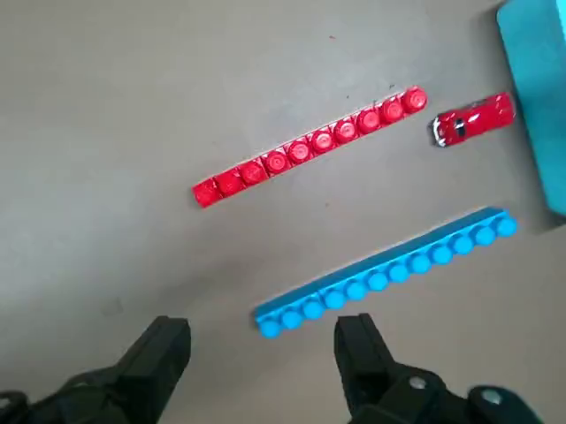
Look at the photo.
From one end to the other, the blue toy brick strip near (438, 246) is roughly 376 mm.
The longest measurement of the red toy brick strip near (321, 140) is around 310 mm.
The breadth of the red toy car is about 40 mm.
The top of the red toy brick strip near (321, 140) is 52 mm above the work surface.
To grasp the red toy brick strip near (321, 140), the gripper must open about 29 mm.
